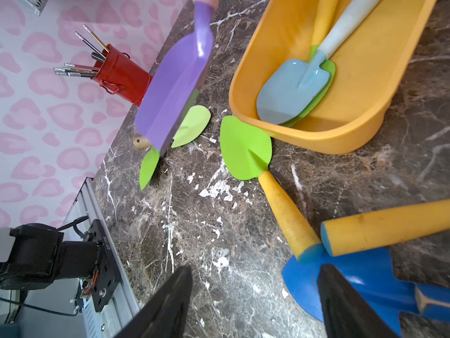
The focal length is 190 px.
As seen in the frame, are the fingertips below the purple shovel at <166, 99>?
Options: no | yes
yes
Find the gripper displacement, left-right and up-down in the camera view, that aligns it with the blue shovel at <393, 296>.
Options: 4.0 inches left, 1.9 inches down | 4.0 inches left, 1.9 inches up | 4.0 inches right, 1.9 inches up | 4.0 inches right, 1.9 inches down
4.0 inches right, 1.9 inches down
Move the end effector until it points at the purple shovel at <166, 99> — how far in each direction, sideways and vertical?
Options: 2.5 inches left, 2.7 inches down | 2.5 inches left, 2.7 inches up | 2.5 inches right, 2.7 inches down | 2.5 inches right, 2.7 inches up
2.5 inches left, 2.7 inches up
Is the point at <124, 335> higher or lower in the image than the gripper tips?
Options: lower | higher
lower
